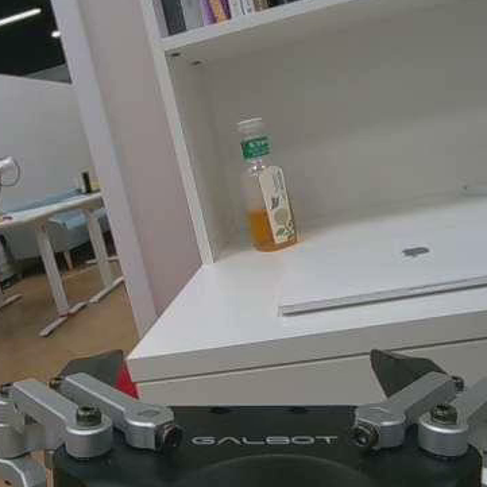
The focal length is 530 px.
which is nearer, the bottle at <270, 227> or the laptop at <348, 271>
The laptop
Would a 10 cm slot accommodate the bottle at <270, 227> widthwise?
Yep
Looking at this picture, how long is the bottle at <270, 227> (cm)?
~19.6 cm
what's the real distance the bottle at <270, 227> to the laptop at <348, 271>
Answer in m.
~0.234 m
